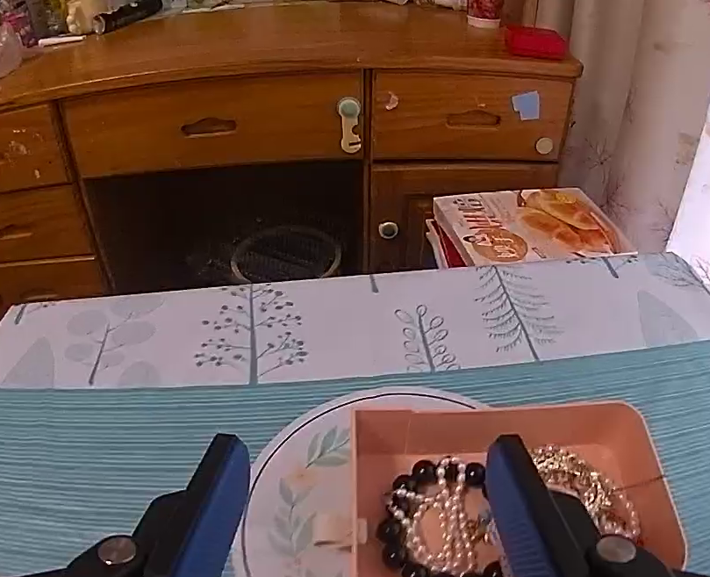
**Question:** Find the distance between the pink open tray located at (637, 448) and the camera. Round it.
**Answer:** approximately 29 cm

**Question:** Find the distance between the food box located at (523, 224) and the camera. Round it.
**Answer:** approximately 70 cm

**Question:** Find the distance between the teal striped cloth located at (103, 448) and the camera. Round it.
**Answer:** approximately 33 cm

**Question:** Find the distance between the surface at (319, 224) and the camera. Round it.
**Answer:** approximately 123 cm

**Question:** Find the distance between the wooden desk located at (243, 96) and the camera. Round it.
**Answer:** approximately 77 cm

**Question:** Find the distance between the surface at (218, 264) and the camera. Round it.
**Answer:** approximately 117 cm

